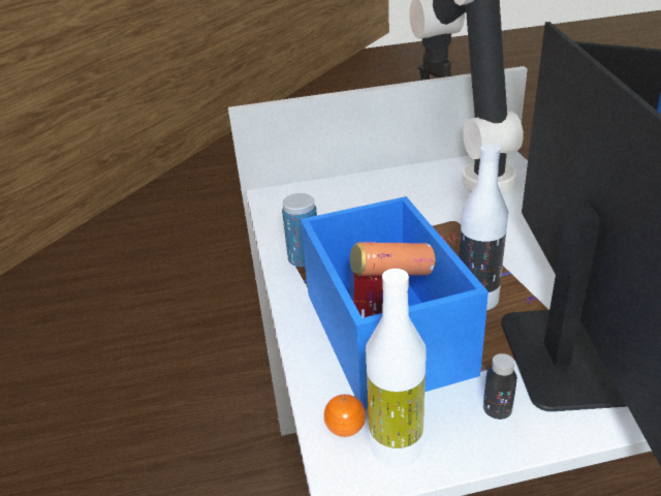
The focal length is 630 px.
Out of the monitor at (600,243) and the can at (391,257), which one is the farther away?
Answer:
the can
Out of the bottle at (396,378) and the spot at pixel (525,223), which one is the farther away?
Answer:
the spot at pixel (525,223)
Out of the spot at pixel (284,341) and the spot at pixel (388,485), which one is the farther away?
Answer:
the spot at pixel (284,341)
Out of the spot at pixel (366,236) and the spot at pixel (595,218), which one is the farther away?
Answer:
the spot at pixel (366,236)
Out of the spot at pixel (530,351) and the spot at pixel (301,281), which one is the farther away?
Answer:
the spot at pixel (301,281)
